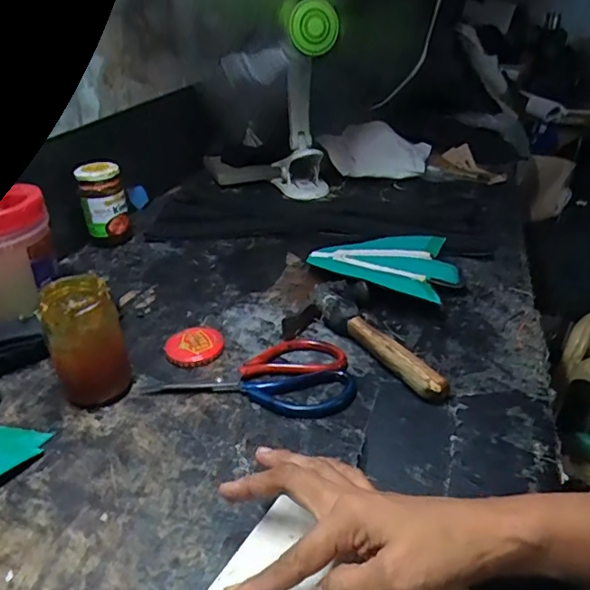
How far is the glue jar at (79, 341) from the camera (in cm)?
45.7
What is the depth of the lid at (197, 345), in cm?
52.6
